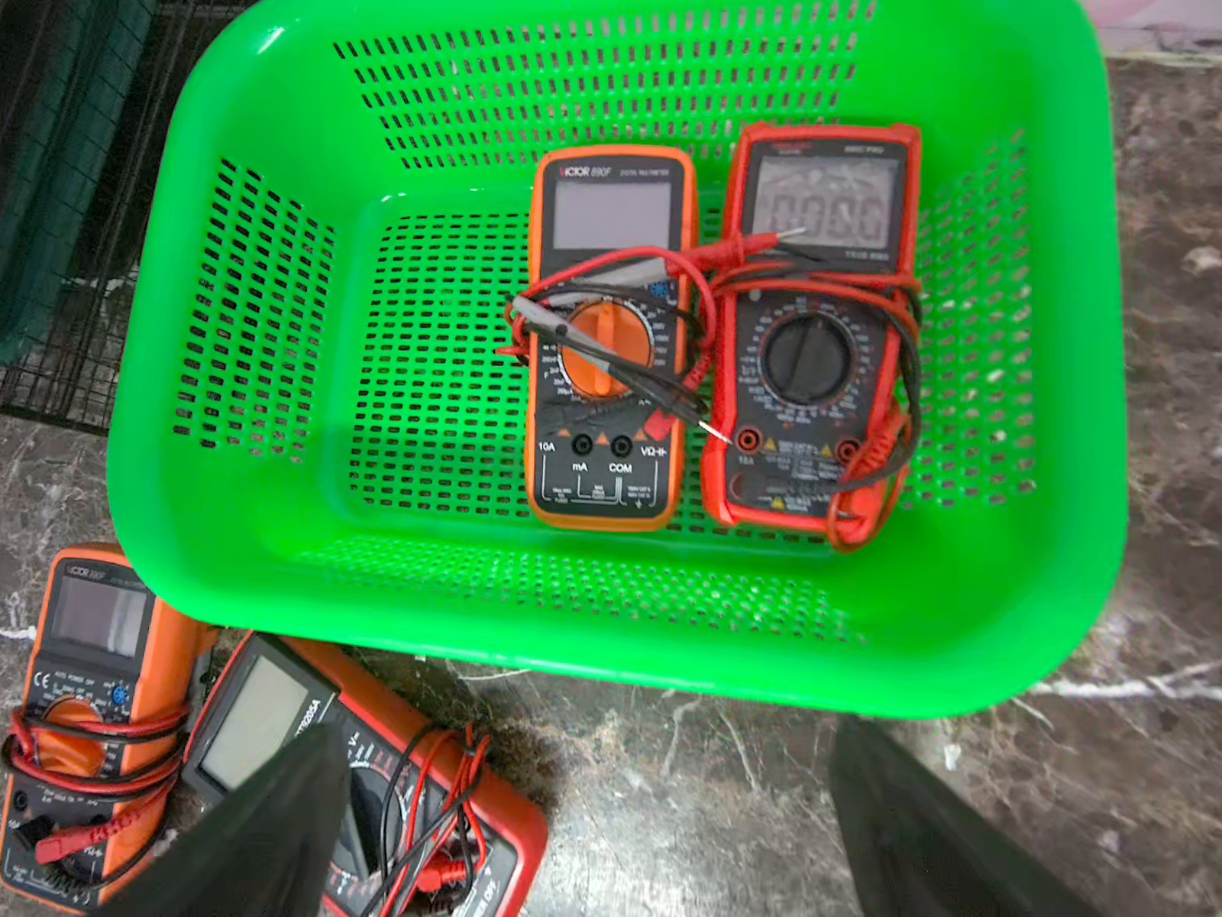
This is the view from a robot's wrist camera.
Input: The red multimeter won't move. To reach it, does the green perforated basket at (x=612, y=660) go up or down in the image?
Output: up
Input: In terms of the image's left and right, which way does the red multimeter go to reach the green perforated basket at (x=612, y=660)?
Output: left
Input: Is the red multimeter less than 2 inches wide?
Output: nope
